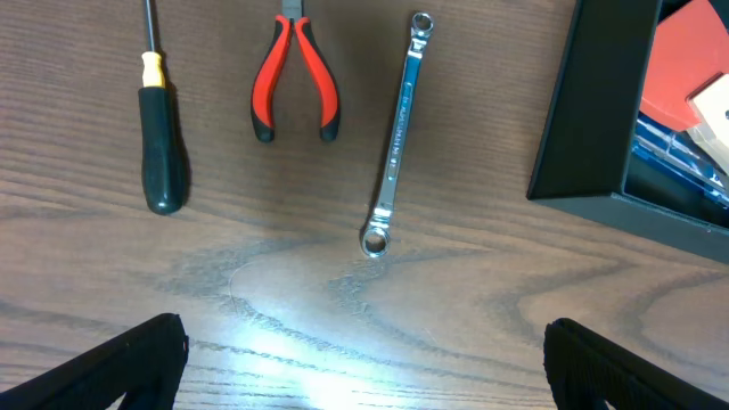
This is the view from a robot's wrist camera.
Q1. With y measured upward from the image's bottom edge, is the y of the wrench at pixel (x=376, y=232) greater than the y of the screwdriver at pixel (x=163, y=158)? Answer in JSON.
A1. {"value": "no"}

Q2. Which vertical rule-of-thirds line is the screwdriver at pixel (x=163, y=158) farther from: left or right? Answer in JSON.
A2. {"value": "right"}

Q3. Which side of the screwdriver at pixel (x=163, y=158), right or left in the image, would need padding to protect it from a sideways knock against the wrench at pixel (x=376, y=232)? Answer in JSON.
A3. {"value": "right"}

